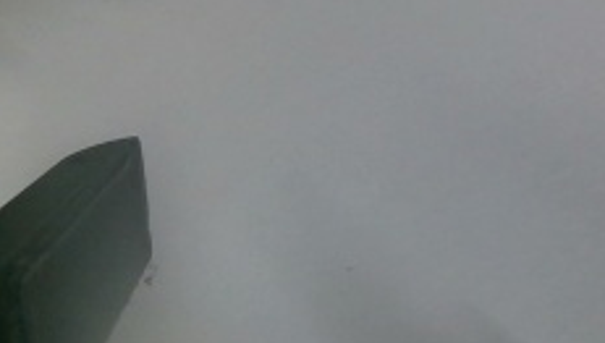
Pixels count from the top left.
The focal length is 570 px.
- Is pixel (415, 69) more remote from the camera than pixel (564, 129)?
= yes
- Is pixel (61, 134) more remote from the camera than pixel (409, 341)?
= yes
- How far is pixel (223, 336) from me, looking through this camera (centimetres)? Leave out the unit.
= 15.1
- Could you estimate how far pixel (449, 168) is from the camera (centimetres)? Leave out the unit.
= 17.3
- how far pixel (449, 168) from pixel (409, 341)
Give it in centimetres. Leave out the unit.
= 5.6
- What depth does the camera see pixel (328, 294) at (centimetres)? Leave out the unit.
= 15.3
